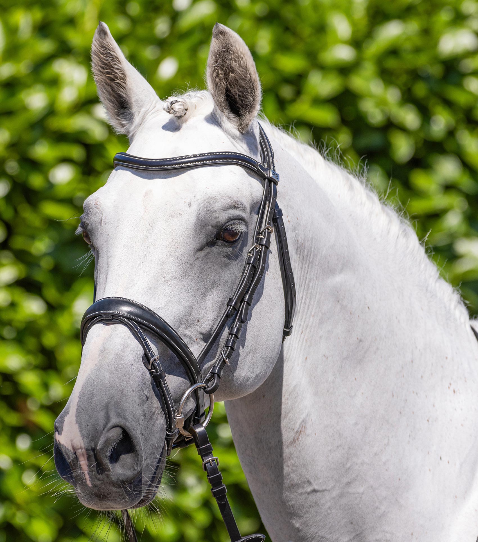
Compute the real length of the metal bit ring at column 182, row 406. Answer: Estimated 7.0 centimetres.
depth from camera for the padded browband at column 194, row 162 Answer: About 98.9 centimetres from the camera.
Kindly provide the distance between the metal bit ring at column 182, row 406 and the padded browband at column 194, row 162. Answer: ~31.6 centimetres
